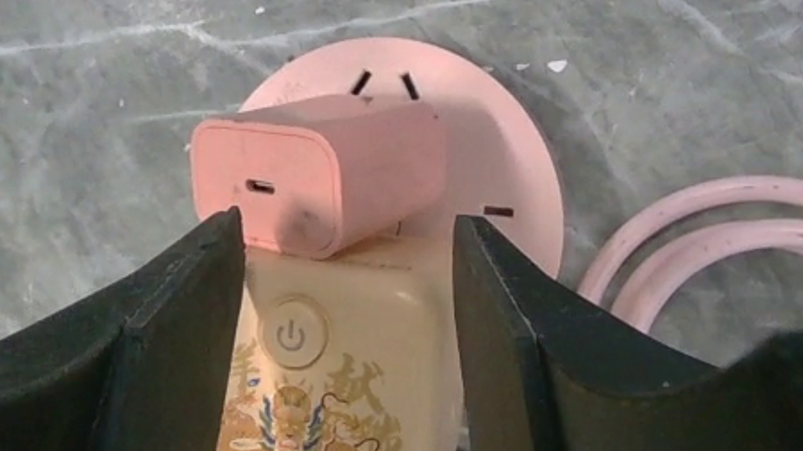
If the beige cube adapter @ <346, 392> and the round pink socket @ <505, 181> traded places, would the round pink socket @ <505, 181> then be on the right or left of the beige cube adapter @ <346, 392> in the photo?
Left
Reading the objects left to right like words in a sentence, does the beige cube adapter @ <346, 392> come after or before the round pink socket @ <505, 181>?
Before
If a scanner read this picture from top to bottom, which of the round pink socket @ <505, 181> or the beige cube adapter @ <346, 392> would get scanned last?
The beige cube adapter
